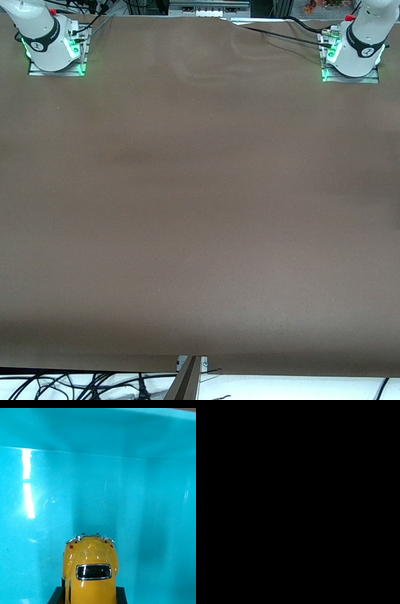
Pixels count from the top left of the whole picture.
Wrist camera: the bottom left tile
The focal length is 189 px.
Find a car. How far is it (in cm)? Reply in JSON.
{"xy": [90, 577], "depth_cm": 13.6}
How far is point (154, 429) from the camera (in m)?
0.122
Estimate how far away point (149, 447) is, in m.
0.164
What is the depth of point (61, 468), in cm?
19.1
